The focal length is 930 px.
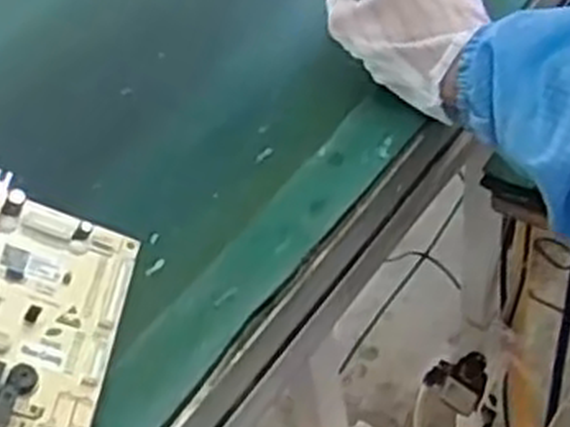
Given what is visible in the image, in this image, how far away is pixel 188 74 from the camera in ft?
2.067

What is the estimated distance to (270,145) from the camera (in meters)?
0.559

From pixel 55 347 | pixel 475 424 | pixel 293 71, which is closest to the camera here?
pixel 55 347

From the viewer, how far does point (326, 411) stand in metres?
0.651

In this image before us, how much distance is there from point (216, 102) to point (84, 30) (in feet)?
0.449

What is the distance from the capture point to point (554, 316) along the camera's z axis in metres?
1.351

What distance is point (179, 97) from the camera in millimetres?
607

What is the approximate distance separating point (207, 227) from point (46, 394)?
14.1cm

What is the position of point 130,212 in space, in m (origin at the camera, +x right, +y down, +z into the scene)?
(-0.086, 0.000, 0.542)

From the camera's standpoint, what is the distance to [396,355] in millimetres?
1337

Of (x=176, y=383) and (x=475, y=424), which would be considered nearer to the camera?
(x=176, y=383)

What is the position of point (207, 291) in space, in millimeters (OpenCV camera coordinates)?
(-39, 40, 486)

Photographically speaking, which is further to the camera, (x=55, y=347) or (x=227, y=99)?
(x=227, y=99)

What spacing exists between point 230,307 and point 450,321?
0.907 m

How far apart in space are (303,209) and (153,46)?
0.704 ft

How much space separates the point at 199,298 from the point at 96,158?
0.140 metres

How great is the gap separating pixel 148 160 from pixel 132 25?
6.14 inches

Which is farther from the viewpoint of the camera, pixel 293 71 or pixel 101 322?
pixel 293 71

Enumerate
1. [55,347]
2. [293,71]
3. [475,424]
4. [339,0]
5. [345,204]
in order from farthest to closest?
[475,424]
[293,71]
[339,0]
[345,204]
[55,347]

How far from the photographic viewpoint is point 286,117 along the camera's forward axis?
0.576 metres

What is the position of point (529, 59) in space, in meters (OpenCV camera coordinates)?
(0.129, -0.081, 0.482)

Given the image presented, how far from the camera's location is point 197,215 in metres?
0.528

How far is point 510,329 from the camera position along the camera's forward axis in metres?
0.795
